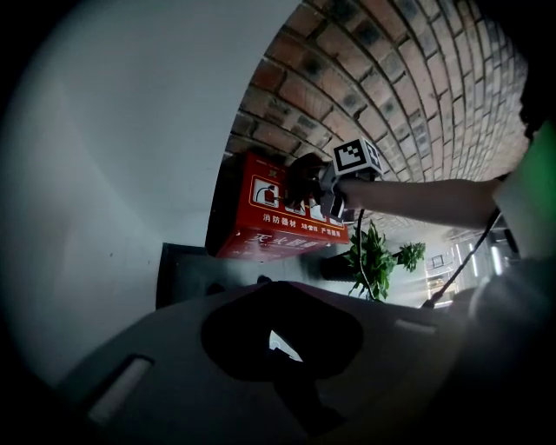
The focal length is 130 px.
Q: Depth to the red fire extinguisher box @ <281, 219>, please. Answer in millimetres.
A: Roughly 288 mm from the viewpoint.
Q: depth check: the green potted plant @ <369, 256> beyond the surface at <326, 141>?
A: Yes.
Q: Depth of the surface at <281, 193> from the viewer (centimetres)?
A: About 31.5 cm from the camera.
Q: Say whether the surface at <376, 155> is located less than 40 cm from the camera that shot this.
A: Yes.
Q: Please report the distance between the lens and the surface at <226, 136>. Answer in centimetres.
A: I'd say 11.9 cm.
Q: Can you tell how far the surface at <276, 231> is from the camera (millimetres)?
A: Looks like 276 mm.
